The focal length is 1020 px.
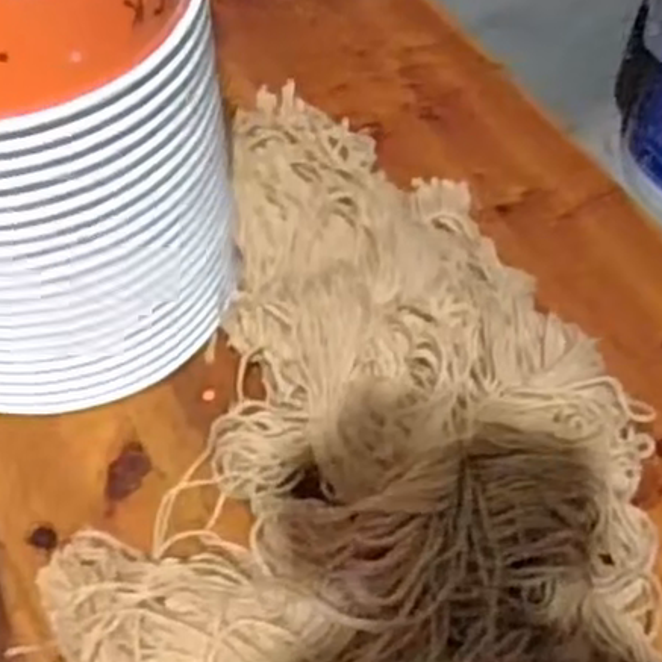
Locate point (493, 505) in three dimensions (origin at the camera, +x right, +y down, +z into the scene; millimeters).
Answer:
(59, 63, 367)

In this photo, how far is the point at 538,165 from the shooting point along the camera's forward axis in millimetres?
555

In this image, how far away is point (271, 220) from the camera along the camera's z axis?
18.20 inches

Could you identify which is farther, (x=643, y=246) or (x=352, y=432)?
(x=643, y=246)

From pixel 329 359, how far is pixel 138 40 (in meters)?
0.14

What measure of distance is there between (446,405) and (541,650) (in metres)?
0.10

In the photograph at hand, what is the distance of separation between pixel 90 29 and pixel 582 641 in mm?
265

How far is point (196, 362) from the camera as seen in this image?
47.0 cm

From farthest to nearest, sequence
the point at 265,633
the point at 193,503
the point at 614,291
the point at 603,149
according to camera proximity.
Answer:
the point at 603,149 → the point at 614,291 → the point at 193,503 → the point at 265,633

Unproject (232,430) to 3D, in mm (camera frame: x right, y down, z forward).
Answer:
(-39, 40, 406)

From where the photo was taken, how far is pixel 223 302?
46.8 centimetres

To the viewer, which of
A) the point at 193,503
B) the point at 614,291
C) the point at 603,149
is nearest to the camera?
the point at 193,503

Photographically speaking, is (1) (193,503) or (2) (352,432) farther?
(1) (193,503)

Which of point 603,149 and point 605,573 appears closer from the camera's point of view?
point 605,573

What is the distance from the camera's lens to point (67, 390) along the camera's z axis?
449 millimetres

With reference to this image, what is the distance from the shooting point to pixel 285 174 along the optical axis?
0.48 metres

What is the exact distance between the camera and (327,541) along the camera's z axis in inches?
14.44

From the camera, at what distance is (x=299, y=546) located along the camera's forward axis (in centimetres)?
36.7

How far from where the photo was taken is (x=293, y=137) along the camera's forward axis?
0.51 meters

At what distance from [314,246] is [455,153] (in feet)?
0.48

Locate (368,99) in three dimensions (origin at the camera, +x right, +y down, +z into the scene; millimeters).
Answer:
(22, -132, 587)

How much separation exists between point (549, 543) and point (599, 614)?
30 millimetres

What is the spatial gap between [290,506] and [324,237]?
136 mm
